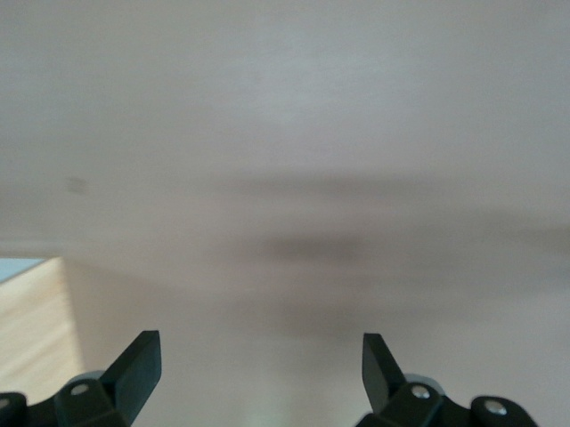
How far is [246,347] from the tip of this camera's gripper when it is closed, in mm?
434

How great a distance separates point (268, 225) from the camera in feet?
1.657

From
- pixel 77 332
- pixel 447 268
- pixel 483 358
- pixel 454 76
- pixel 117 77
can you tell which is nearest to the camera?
pixel 454 76

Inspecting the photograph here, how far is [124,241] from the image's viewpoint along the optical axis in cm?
53.1

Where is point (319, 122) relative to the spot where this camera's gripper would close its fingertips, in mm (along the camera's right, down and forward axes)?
(54, -184, 298)

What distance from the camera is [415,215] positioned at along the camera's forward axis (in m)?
0.484

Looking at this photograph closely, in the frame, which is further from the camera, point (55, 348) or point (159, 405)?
point (159, 405)

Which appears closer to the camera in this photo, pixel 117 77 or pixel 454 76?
pixel 454 76

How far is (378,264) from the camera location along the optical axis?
0.508 m

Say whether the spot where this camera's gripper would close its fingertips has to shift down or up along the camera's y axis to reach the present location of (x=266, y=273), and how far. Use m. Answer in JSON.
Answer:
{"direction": "down", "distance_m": 0.030}

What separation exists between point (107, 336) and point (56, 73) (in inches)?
16.46

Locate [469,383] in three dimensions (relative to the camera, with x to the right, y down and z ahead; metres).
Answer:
(0.294, 0.272, 0.549)

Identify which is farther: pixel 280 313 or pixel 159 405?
pixel 159 405

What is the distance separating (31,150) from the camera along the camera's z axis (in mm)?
505

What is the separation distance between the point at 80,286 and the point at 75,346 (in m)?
0.120

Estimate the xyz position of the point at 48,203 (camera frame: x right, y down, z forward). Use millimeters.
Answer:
(-366, -18, 524)

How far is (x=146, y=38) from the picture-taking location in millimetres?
451

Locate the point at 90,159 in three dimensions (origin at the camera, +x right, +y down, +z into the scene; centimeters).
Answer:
(-28.8, -8.1, 50.1)

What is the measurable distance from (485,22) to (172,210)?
1.576 feet

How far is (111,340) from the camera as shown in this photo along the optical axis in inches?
22.92

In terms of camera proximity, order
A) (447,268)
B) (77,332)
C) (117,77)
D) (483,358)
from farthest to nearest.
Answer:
(77,332) → (483,358) → (447,268) → (117,77)

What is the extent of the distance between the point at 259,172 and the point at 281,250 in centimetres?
12.1

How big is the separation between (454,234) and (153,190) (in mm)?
439

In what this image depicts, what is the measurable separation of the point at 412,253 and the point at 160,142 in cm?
39.5

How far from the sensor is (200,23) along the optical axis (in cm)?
44.1

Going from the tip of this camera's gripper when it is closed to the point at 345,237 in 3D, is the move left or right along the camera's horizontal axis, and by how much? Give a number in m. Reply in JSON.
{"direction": "right", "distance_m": 0.095}

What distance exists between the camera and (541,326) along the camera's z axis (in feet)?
1.684
